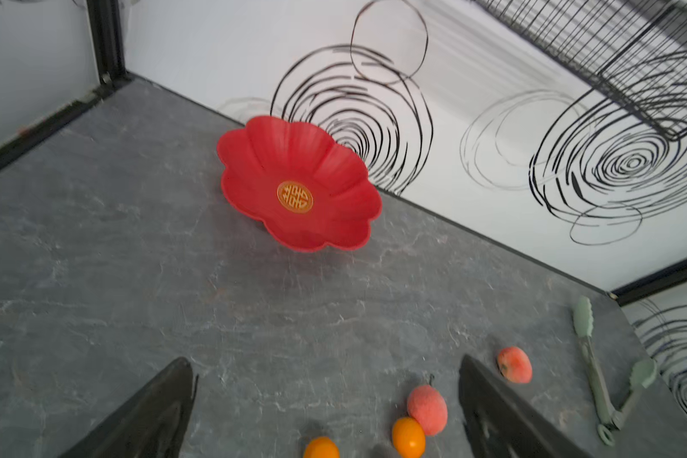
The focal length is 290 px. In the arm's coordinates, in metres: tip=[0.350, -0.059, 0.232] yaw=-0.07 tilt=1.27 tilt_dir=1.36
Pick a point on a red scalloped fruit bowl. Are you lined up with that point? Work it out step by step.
Red scalloped fruit bowl: at (293, 180)
Where the gripper would land if lowered vertically: (219, 449)
Offset right in the picture ≈ 0.038 m
Offset up in the picture ≈ 0.333 m
Picture right, in the arm's axes = (cos(yaw), sin(yaw)) = (cos(-0.07), sin(-0.07)) = (0.998, -0.070)
Picture up, in the arm's axes = (-sin(yaw), cos(yaw)) = (0.070, 0.998)
Move = offset right × picture right + offset up × picture up = 0.038 × (0.998, -0.070) + 0.333 × (0.070, 0.998) = (0.061, 0.330) m
Target = tip + move = (0.350, -0.059) + (0.061, 0.330) = (0.411, 0.271) m
Distance to move = √(0.061² + 0.330²) = 0.336 m
Lined up (within 0.02 m)? 0.336 ≥ 0.02, so no
